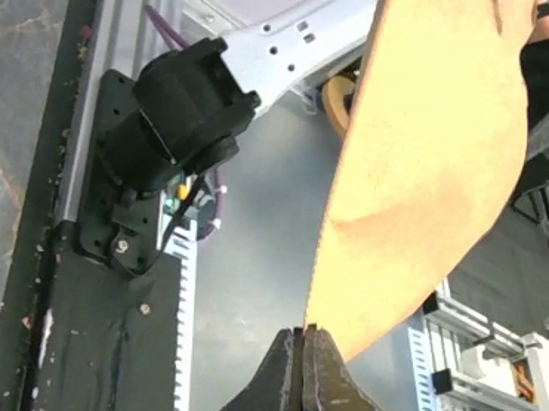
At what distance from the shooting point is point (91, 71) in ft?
1.987

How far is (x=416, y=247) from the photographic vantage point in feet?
0.563

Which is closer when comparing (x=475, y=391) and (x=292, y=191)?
(x=292, y=191)

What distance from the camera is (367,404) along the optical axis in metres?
0.093

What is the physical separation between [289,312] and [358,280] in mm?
503

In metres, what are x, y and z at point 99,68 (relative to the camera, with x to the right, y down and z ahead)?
(-0.160, -0.125, 0.612)

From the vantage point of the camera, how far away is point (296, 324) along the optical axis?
652mm

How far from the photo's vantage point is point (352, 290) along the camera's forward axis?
158 millimetres

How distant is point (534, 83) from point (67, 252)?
388 millimetres

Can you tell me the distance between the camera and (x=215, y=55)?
479 mm

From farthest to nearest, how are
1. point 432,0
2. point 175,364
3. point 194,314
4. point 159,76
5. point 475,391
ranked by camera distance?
point 475,391, point 194,314, point 175,364, point 159,76, point 432,0

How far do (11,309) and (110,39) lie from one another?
0.995 ft

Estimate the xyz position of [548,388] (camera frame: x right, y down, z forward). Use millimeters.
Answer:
(418, 279, 932)

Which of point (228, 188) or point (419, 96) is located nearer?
point (419, 96)

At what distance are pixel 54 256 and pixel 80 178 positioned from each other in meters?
0.074

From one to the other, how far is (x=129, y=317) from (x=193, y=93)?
0.181 m

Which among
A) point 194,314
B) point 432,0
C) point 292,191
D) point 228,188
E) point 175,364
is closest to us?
point 432,0

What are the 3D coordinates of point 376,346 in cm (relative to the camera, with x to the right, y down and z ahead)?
(12.0, 16.7, 73.6)

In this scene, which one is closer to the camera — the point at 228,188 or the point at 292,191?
the point at 228,188

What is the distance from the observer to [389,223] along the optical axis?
163mm

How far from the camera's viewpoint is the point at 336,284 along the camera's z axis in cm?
15.2

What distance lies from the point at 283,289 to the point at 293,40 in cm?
27.5

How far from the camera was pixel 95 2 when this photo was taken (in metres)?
0.675
